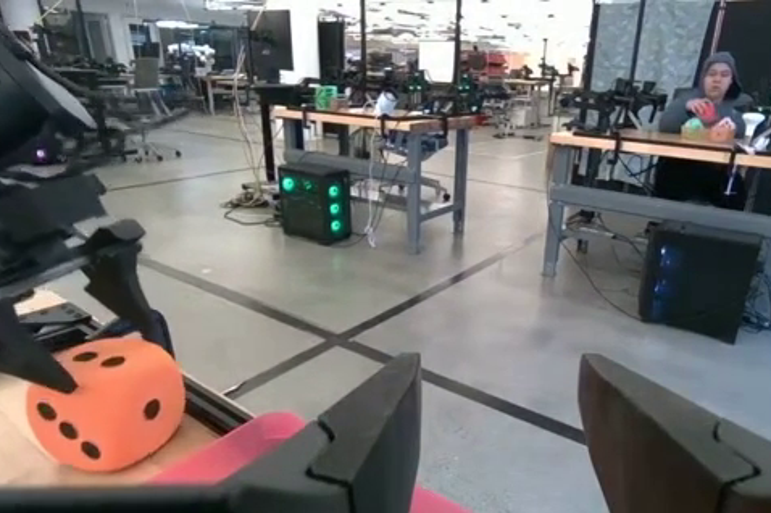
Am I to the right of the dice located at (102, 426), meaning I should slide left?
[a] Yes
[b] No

a

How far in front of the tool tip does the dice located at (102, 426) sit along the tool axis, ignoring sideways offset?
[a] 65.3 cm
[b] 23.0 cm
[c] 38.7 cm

b

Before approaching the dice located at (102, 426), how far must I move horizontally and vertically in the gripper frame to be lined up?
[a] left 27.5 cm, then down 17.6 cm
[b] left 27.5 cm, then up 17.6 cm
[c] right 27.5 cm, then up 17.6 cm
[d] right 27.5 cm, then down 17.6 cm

a

